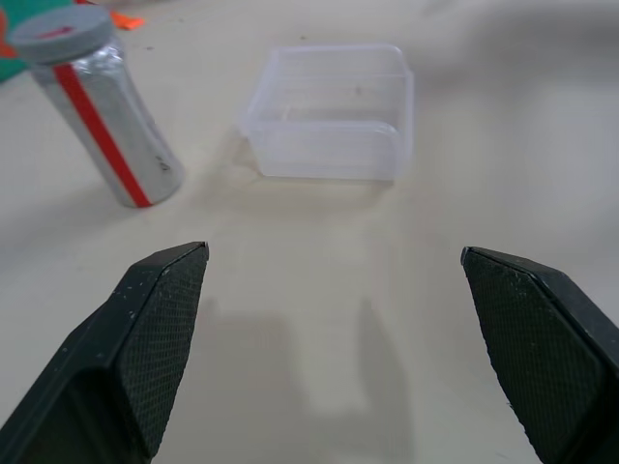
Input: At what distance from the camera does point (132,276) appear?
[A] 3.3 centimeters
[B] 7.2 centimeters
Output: B
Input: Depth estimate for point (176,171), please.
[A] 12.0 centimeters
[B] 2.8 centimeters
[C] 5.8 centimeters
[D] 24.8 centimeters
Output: D
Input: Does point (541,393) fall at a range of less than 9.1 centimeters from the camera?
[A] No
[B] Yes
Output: B
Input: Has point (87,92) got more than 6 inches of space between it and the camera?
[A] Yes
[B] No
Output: A
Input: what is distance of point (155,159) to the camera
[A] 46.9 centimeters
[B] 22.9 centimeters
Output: B
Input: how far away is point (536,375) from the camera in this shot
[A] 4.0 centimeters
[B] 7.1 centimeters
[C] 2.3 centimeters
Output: B
